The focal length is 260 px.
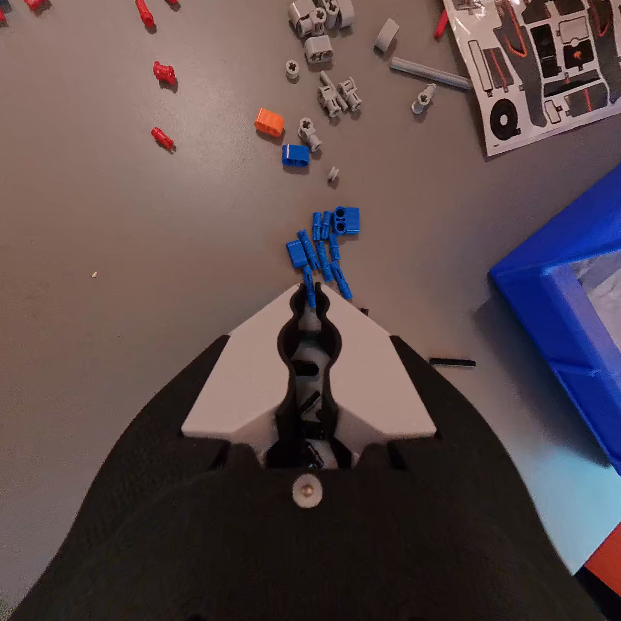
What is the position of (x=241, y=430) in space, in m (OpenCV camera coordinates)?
(-0.017, 0.029, 0.064)

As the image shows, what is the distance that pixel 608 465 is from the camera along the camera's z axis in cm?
19.4

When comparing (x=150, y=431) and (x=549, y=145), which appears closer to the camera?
(x=150, y=431)

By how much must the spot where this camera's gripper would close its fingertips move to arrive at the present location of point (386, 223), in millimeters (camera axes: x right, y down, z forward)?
(47, -40, 11)

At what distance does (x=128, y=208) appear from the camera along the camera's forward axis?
0.140 m

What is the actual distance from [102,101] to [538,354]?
12.09 inches

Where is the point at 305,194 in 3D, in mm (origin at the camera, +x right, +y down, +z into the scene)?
(-3, -69, 155)

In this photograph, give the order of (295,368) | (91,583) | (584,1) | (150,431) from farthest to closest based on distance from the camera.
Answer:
(584,1)
(295,368)
(150,431)
(91,583)

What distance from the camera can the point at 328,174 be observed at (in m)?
0.151

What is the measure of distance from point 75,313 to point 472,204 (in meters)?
0.245

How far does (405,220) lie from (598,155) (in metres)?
0.155

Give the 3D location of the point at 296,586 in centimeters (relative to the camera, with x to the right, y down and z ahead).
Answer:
(-0.2, 4.1, 3.9)

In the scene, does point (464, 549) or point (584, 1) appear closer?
point (464, 549)

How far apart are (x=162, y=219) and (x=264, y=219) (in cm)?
5.5

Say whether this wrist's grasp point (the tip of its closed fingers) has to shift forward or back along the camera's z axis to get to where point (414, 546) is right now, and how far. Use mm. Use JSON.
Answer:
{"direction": "back", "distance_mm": 110}

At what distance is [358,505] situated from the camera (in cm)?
4.7

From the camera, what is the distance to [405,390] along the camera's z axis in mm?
75

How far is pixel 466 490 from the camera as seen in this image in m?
0.053

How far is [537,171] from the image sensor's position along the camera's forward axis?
178mm

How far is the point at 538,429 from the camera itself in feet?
0.605

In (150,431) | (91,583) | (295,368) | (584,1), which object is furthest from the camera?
(584,1)

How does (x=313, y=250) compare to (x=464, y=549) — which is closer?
(x=464, y=549)

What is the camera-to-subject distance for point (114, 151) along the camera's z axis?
0.453ft

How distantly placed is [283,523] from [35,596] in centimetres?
3.9

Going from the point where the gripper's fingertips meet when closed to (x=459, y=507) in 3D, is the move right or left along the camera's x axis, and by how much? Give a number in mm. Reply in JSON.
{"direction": "right", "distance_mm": 27}

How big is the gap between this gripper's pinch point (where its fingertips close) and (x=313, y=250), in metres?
0.020

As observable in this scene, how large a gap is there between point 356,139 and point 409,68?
0.053 m
